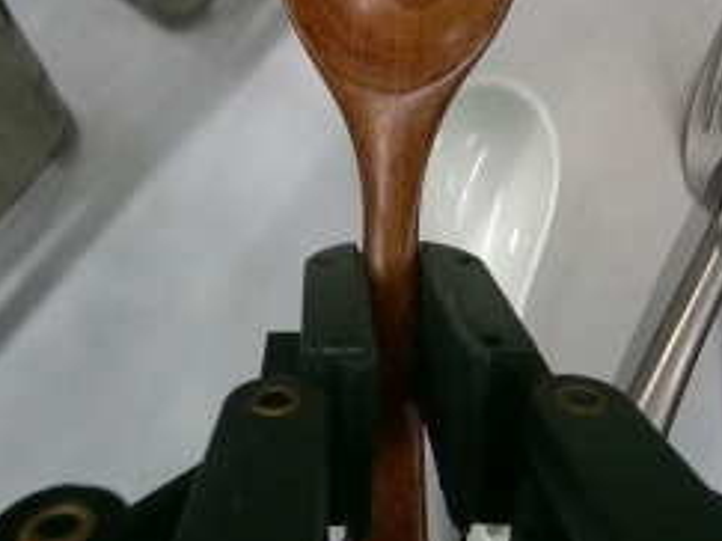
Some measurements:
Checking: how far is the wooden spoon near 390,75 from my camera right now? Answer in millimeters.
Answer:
From the viewpoint of this photo, the wooden spoon near 390,75 is 85 millimeters away.
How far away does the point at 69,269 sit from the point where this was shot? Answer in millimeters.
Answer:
Relative to the camera, the point at 69,269 sits at a depth of 170 millimeters.
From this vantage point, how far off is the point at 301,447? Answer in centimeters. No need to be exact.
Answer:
The point at 301,447 sits 6 centimeters from the camera.
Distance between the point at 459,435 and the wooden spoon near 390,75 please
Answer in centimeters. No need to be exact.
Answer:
A straight line from the point at 459,435 to the wooden spoon near 390,75 would be 5 centimeters long.
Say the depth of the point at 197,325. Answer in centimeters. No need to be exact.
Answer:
The z-distance from the camera to the point at 197,325 is 17 centimeters.
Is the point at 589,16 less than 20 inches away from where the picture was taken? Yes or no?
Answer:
Yes.
